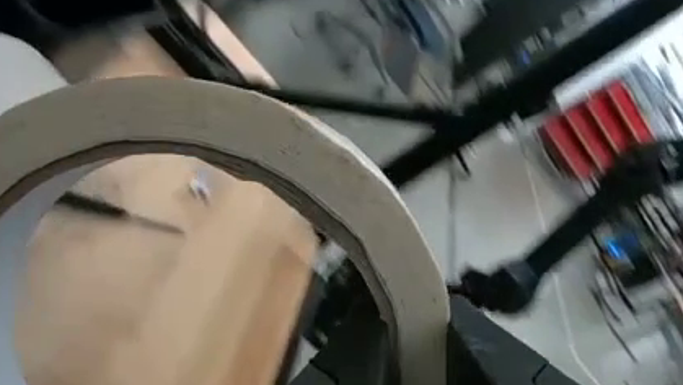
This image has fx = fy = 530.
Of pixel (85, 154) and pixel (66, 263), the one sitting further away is pixel (66, 263).
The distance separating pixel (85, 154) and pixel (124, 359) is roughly 36.6 centimeters.
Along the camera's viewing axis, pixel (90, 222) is 45.3 centimeters out.
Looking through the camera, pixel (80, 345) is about 38.7 centimeters away.
